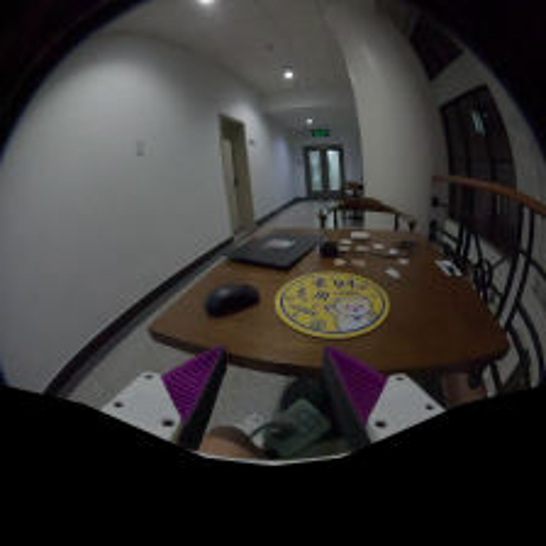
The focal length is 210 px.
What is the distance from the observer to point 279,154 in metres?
5.116

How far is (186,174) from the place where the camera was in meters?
2.135

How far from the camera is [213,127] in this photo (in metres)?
2.389

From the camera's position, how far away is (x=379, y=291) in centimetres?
39.9

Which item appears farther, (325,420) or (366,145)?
(366,145)

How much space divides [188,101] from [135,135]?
992mm

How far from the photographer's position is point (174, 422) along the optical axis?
0.193 ft

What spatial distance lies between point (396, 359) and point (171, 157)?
2436 millimetres

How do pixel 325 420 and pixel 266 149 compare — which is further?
pixel 266 149

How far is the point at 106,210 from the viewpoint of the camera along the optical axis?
1250 millimetres

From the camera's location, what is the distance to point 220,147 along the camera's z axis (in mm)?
2656

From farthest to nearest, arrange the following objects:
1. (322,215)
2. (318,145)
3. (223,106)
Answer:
(318,145) → (223,106) → (322,215)

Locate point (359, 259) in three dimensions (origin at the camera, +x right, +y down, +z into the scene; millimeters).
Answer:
(238, -35, 557)

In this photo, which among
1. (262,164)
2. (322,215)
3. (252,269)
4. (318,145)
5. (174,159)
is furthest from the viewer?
(318,145)

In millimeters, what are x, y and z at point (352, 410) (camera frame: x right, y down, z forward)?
(34, 59, 72)

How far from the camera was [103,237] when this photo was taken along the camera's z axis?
1.275 meters

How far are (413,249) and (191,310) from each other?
66.2cm

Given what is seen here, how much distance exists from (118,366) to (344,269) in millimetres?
1592

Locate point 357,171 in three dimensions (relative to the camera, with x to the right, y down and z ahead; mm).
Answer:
(2681, -3221, 5928)

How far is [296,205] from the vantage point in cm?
636.9

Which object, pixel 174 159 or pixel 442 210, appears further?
pixel 174 159

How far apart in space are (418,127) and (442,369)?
167.8 cm

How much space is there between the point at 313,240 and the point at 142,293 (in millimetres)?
1764
